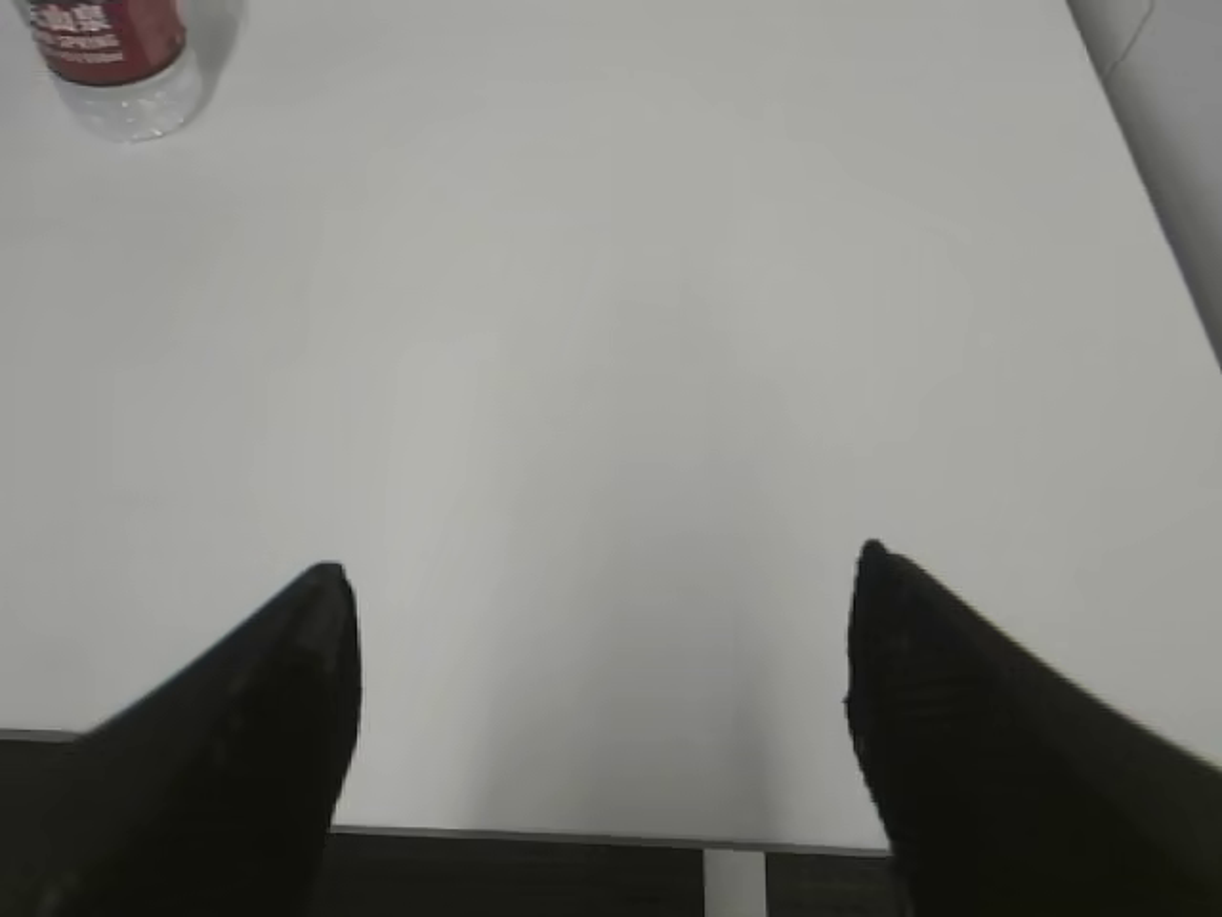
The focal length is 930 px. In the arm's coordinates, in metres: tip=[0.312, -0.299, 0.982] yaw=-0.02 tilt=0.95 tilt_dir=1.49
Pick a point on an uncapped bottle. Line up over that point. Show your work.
Uncapped bottle: pixel (115, 58)
Going straight down, the gripper lands at: (540, 828)
Gap right in the image ≈ -0.198 m
Gap up in the image ≈ 0.322 m
Image right, in the arm's axes = (cos(yaw), sin(yaw)) = (cos(-0.02), sin(-0.02)) = (1.000, -0.020)
Image up, in the arm's axes = (-sin(yaw), cos(yaw)) = (0.020, 1.000)
Move = gap right · image right + gap up · image up = -0.198 · (1.000, -0.020) + 0.322 · (0.020, 1.000) = (-0.192, 0.326) m
New position = tip + move = (0.312, -0.299) + (-0.192, 0.326) = (0.120, 0.027) m
Distance to move = √((-0.192)² + 0.326²) = 0.378 m
Lined up before moving (within 0.02 m)? 0.378 ≥ 0.02, so no
